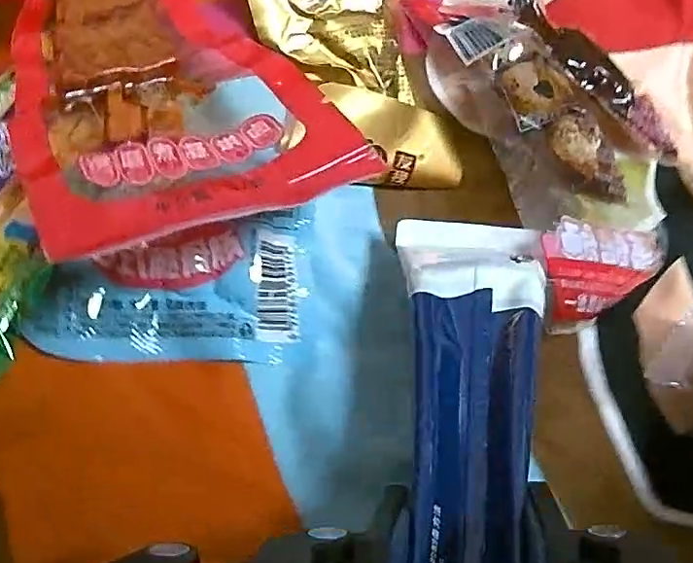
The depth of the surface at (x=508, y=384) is 16 centimeters.
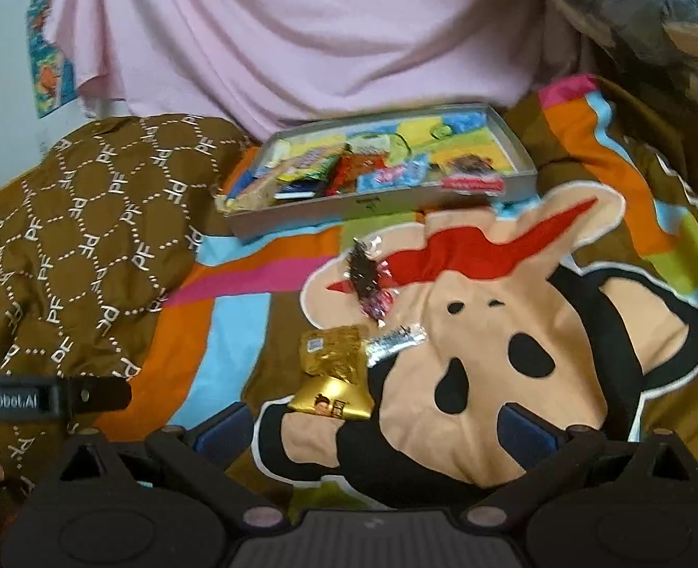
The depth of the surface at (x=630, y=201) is 28 centimeters.
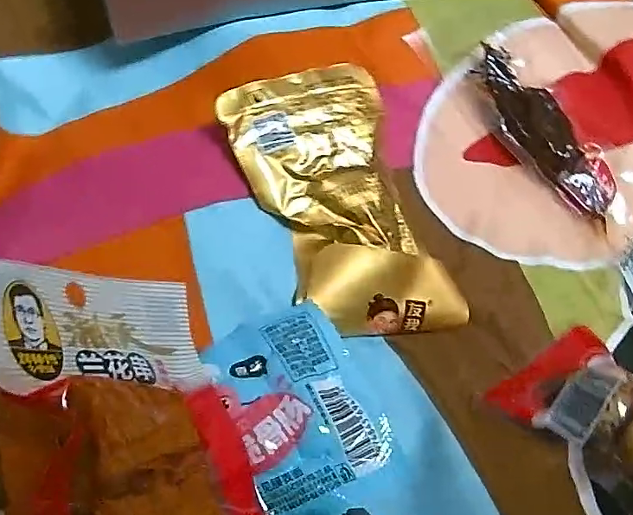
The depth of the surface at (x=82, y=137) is 24 centimeters.
